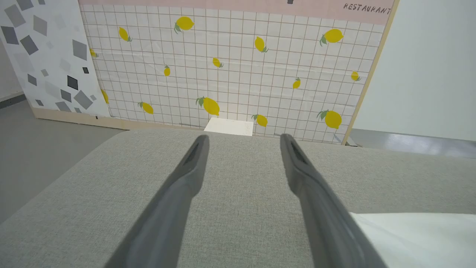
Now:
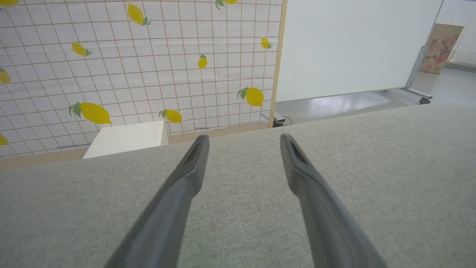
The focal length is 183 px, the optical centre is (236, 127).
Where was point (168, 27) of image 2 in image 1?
[278, 55]
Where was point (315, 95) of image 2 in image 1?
[397, 131]
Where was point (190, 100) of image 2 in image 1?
[278, 111]
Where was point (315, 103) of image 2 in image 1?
[394, 139]
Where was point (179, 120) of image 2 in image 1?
[264, 125]
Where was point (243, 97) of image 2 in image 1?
[322, 118]
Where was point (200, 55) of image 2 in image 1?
[296, 78]
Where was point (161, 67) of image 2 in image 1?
[265, 83]
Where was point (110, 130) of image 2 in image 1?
[216, 120]
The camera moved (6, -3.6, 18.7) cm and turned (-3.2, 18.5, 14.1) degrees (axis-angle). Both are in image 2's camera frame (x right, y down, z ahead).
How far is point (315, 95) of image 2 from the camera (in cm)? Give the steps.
Match in image 1: (397, 131)
Lens distortion: too large to triangulate
Depth by eye ≈ 110.7 cm
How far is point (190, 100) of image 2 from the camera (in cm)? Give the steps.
Match in image 1: (278, 111)
Lens distortion: small
With the camera's turn undone = (278, 111) rotated by (3.2, -18.5, -14.1) degrees = (212, 99)
Parallax in x = 212 − 190 = 22 px
Pixels from centre = 212 − 236 = -24 px
Depth = (focal length × move right − pixels from centre × move ahead) ÷ parallax = (183 × 6 − (-24) × 18.7) ÷ 22 = (1098 − (-448.8)) ÷ 22 = 1546.8 ÷ 22 = 70.3 cm
